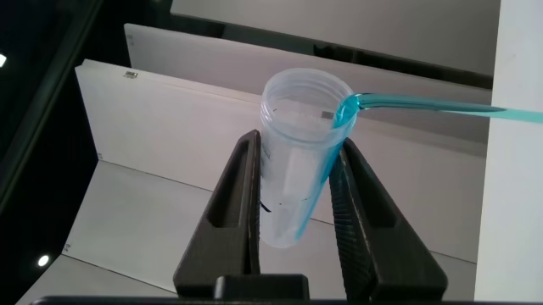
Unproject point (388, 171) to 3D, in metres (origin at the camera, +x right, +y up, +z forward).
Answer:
(0.379, -0.062, 0.853)

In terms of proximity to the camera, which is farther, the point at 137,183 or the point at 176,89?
the point at 137,183

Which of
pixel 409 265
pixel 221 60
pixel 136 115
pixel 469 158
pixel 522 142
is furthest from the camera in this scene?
pixel 221 60

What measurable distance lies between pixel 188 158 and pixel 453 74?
133.0 centimetres

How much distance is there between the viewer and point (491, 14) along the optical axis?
50.22 inches

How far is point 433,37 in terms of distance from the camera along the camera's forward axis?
131.9 centimetres

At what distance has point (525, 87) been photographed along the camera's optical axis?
289mm

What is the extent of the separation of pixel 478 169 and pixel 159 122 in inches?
40.60

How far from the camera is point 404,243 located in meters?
0.073

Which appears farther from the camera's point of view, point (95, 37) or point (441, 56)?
point (95, 37)

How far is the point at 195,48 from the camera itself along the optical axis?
110.7cm

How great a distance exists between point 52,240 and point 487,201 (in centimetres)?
353.5

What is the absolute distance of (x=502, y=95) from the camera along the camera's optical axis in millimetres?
321

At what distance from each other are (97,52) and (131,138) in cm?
229.0

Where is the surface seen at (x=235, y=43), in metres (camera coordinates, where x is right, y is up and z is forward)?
(-0.121, 0.422, 1.066)

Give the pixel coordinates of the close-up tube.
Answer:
(299,157)

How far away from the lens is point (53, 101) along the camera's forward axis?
2.743 metres

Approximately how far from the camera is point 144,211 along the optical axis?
1119 mm
